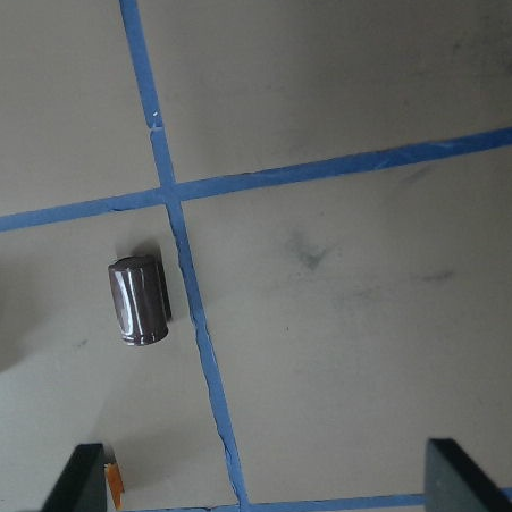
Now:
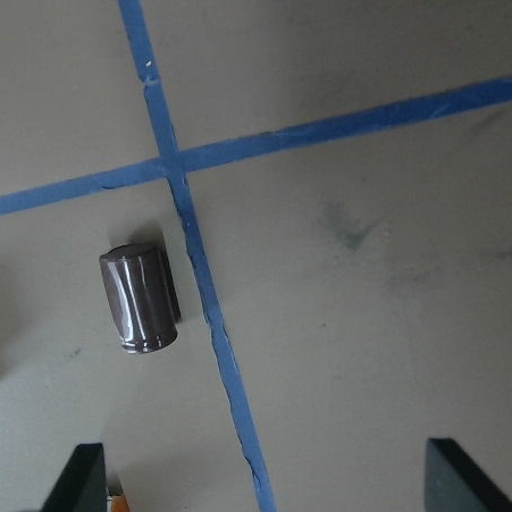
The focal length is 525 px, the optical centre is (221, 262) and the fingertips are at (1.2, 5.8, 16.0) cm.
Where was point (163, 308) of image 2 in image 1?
[158, 310]
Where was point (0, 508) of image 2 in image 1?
[9, 473]
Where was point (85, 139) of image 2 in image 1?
[100, 170]
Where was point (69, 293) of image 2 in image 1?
[80, 294]
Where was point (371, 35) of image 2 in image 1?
[331, 103]
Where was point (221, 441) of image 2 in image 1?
[200, 420]
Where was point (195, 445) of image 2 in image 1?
[178, 424]
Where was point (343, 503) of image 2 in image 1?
[298, 475]
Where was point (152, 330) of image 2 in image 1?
[148, 327]
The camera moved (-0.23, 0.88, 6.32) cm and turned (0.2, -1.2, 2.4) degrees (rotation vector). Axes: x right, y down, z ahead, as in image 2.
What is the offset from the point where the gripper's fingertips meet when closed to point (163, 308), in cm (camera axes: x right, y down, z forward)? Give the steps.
Same point in image 1: (158, 310)
Lens distortion: small
Corrected for the turn = (158, 310) rotated by (-0.2, 1.2, -2.4) degrees = (171, 314)
Parallax in x = 171 - 163 = 8 px, too small to triangulate
Depth ≈ 26.2 cm
Right of the camera = (x - centre x) · depth / focal length = (163 - 221) · 26.2 / 525 = -2.9 cm
Down from the camera = (y - centre y) · depth / focal length = (308 - 262) · 26.2 / 525 = 2.3 cm
From the fingertips = (right, down, depth) - fingertips = (-2.9, 2.3, 26.2) - (1.2, 5.8, 16.0) = (-4.1, -3.5, 10.2) cm
Would the fingertips close on that exact spot? no
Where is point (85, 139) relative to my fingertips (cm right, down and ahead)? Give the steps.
Same point in image 1: (100, 170)
Lens distortion: small
Corrected for the turn = (100, 170) rotated by (-0.2, 1.2, -2.4) degrees = (108, 177)
Parallax in y = 177 - 139 = 38 px
Pixels from centre = 177 - 262 = -85 px
Depth = (focal length · move down - pixels from centre · move ahead) / parallax = (525 · 0.88 - (-85) · 6.32) / 38 = (462 - (-537.2)) / 38 = 999.2 / 38 = 26.3 cm
Right of the camera = (x - centre x) · depth / focal length = (85 - 221) · 26.3 / 525 = -6.8 cm
Down from the camera = (y - centre y) · depth / focal length = (139 - 262) · 26.3 / 525 = -6.2 cm
From the fingertips = (right, down, depth) - fingertips = (-6.8, -6.2, 26.3) - (1.2, 5.8, 16.0) = (-8.0, -12.0, 10.3) cm
Would the fingertips close on that exact spot? no
